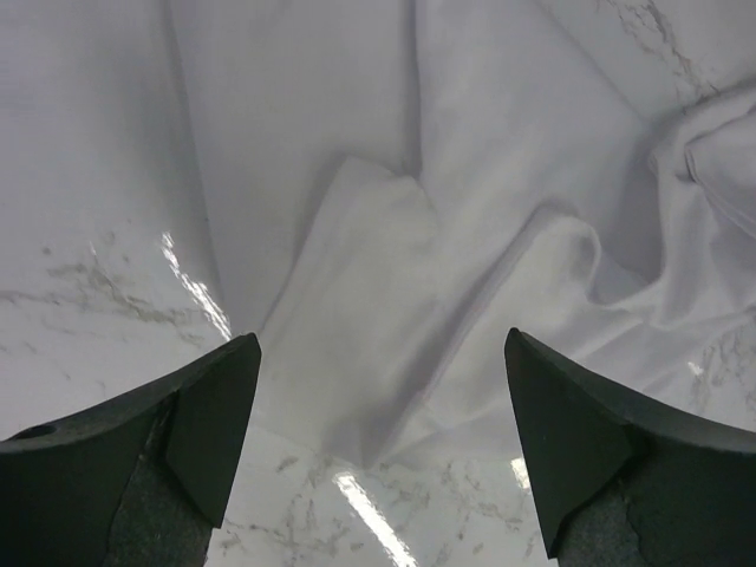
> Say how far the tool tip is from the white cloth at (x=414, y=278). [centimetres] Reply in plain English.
Distance from the fingertips to the white cloth at (x=414, y=278): 12.0cm.
